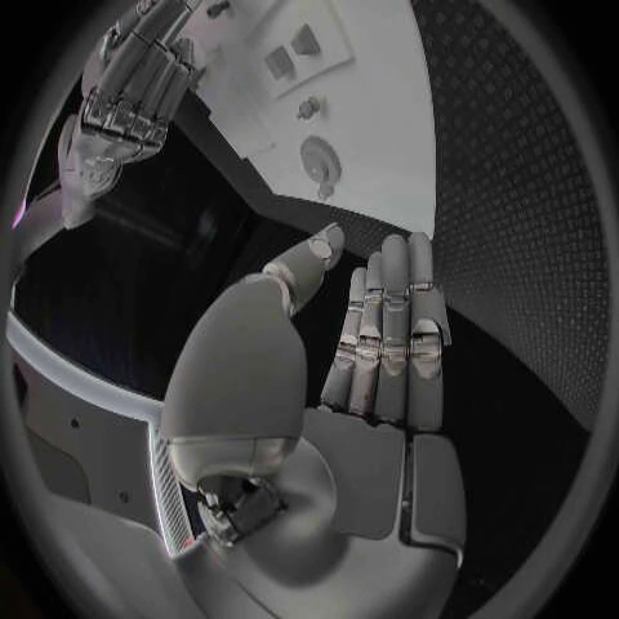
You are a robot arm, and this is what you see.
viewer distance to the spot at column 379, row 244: 0.247 metres
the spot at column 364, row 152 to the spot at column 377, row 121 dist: 0.034 metres
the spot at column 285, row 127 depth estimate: 0.169 metres
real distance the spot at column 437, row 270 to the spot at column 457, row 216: 0.080 metres
